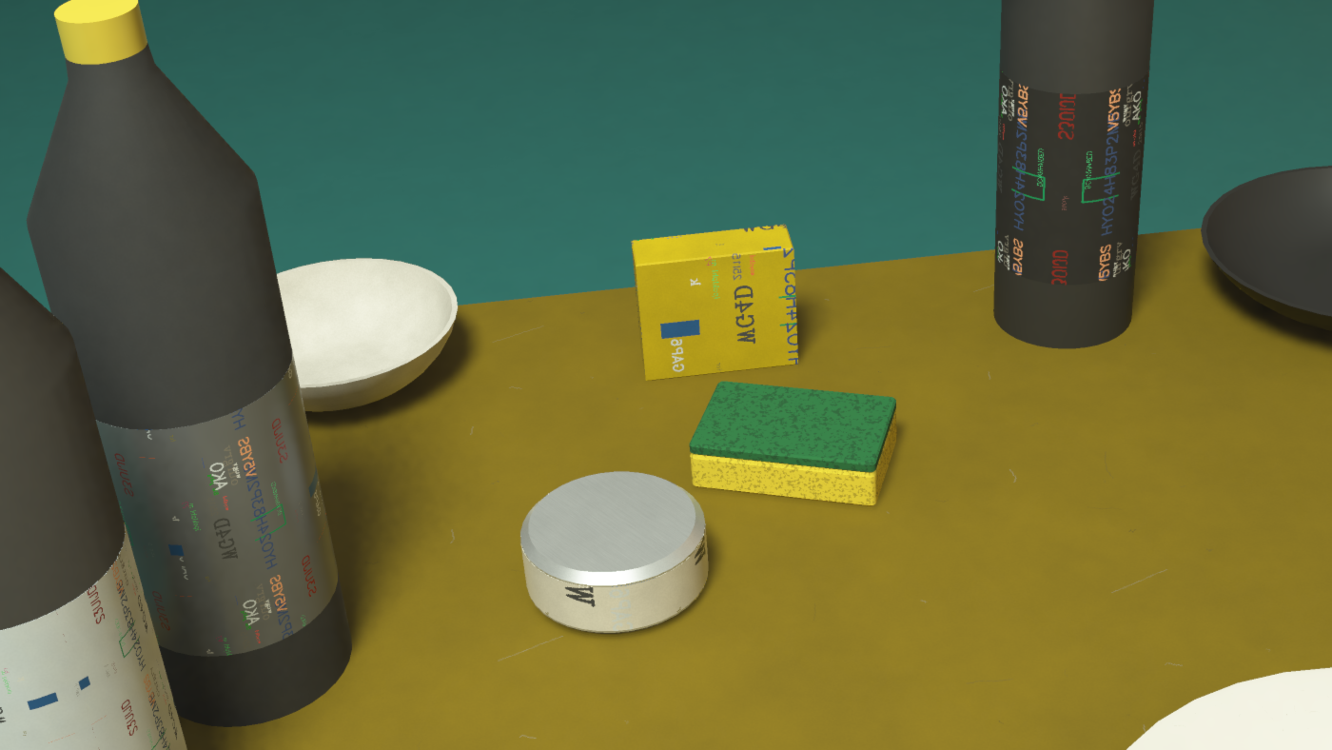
Q1. What's the distance from my viewpoint to the box at x=715, y=302? Reply in plain English.
A1. Its depth is about 1008 millimeters.

Q2. Is the gap between the camera and the spot at x=336, y=527 smaller than 560 millimeters? Answer yes or no.
A2. No.

Q3. Identify whichever of the spot at x=993, y=0 and the bottle at x=188, y=378 lies farther from the camera. Reply in plain English.
A3. Farther: the spot at x=993, y=0

Q4. Is it the case that the sponge at x=794, y=443 is closer to the camera than the spot at x=57, y=149? Answer yes or no.
A4. No.

Q5. What's the depth to the can at x=615, y=552? Reply in plain English.
A5. 846 millimeters.

Q6. hey which is further back, the spot at x=630, y=523 or the spot at x=171, y=740
Reply in plain English.
A6. The spot at x=630, y=523 is the farther one.

Q7. The spot at x=678, y=693 is it farther from camera than the spot at x=135, y=608? Answer yes or no.
A7. Yes.

